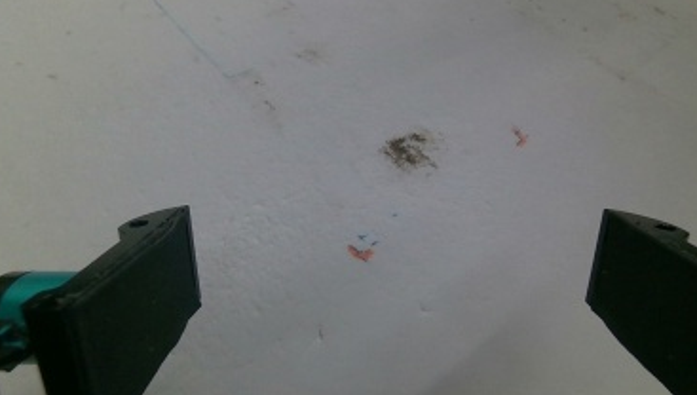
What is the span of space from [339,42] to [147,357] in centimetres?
18.2

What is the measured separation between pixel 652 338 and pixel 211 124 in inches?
6.22

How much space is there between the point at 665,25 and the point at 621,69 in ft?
0.259

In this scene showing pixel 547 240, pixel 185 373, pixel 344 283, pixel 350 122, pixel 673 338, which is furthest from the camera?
pixel 350 122

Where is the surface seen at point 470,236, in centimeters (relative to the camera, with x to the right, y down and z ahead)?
(4.6, 1.5, 15.5)

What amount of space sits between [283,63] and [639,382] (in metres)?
0.188

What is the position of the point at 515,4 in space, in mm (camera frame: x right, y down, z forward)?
(106, -123, 260)

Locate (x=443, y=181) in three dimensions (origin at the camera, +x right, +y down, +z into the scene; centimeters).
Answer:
(3.9, -0.7, 16.8)

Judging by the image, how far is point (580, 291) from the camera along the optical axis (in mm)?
148

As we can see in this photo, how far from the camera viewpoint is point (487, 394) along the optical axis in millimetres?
123

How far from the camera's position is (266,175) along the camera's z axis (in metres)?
0.158

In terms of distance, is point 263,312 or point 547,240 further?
point 547,240

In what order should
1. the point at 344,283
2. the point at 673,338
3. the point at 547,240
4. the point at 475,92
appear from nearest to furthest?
the point at 673,338 → the point at 344,283 → the point at 547,240 → the point at 475,92

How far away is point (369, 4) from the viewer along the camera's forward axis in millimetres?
237

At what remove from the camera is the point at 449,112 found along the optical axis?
7.57 inches

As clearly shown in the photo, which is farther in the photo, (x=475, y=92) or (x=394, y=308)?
(x=475, y=92)

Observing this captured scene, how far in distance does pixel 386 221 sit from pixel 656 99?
0.584 feet

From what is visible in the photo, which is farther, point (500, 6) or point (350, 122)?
point (500, 6)

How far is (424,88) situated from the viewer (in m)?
0.200

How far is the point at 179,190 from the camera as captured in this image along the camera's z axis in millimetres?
149

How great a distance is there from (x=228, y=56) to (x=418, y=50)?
0.097 meters

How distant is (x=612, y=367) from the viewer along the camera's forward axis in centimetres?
13.3

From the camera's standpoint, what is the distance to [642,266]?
8.1cm
